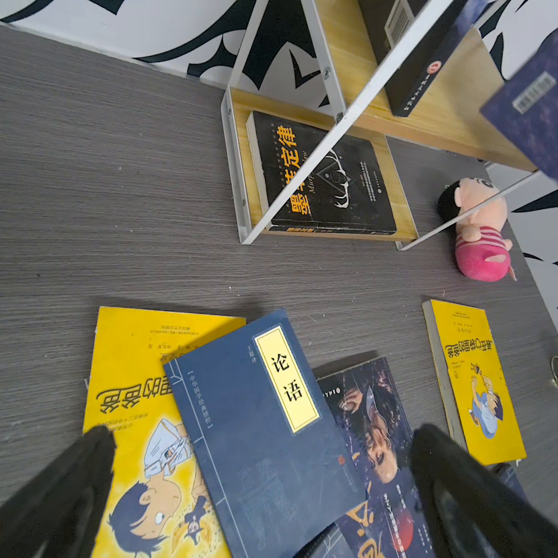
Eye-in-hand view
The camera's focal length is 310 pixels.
Prompt: From the camera's view, compared with the black book near column 341, row 200, is the yellow book near column 158, row 520 right or left?
Response: left

Prompt: right or left: where does the navy book near column 384, row 529 have to go to get to the yellow book near column 158, row 520?
Response: left

Prompt: To get to the yellow book near column 158, row 520, which way along the depth axis does the black book near column 341, row 200 move, closer to the camera or farther from it?
Response: closer

Prompt: relative to the navy book near column 384, row 529, is the black book near column 341, row 200 down or up in the photo
Response: up

Prompt: Is it true that advancing the gripper 7 cm would make its fingertips undershoot the navy book near column 384, row 529? Reply YES or NO.
Response: YES

Prompt: The yellow book near column 158, row 520 stays where it is. Does the black book near column 341, row 200 need to move up or down in the image to get there?
Response: down

